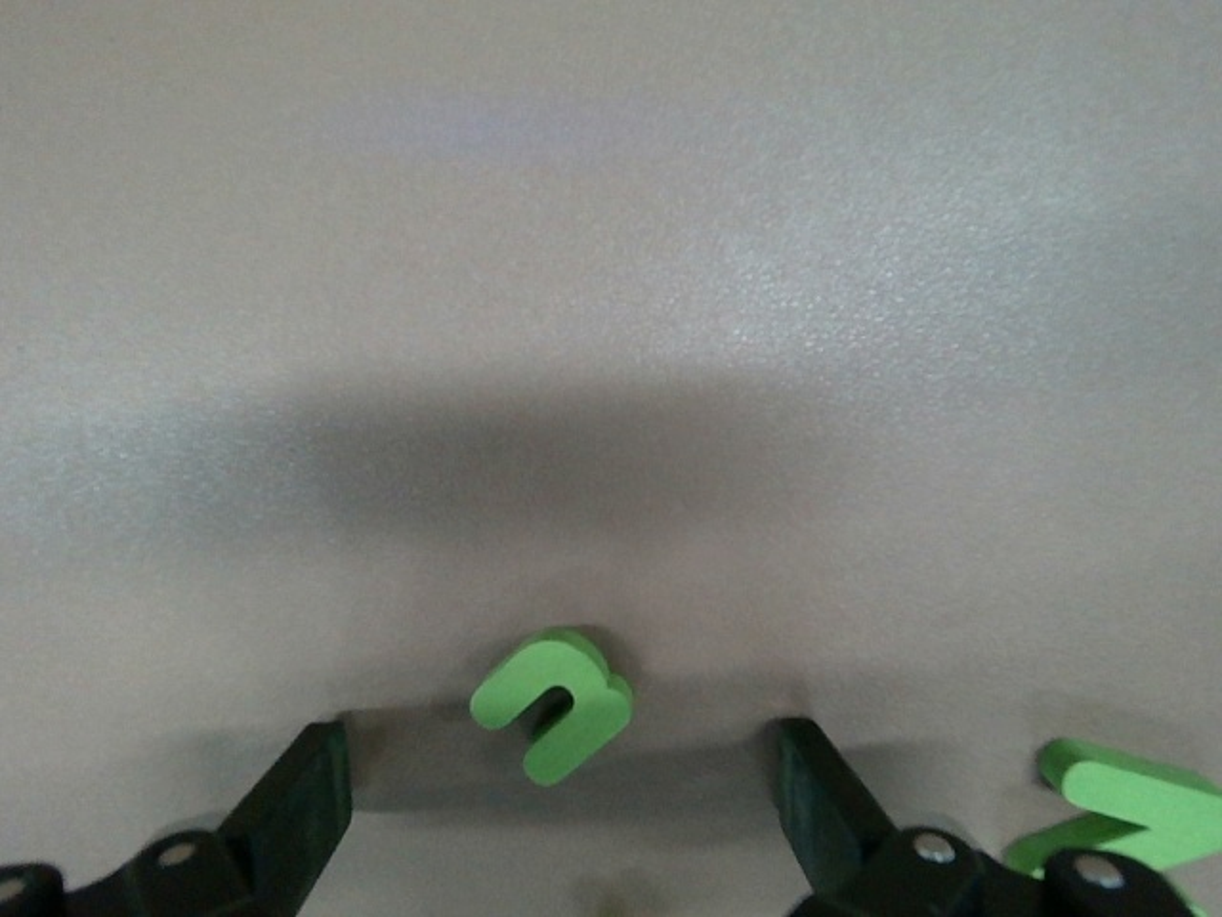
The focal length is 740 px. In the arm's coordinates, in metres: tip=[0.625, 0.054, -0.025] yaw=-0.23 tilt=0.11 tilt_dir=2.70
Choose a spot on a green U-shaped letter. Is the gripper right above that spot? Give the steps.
Green U-shaped letter: at (590, 705)
Going straight down, the gripper lands at: (566, 730)
Error right in the picture ≈ 0.009 m
Error up in the picture ≈ 0.018 m
Picture right, in the arm's axes = (cos(yaw), sin(yaw)) = (cos(-0.23), sin(-0.23)) = (0.974, -0.228)
Picture up, in the arm's axes = (-sin(yaw), cos(yaw)) = (0.228, 0.974)
Move = error right * picture right + error up * picture up = 0.009 * (0.974, -0.228) + 0.018 * (0.228, 0.974) = (0.013, 0.015) m
Goal = tip + move = (0.625, 0.054) + (0.013, 0.015) = (0.638, 0.069) m
Distance to move = sqrt(0.013^2 + 0.015^2) = 0.01985 m
Lined up (within 0.02 m)? 0.01985 < 0.02, so yes
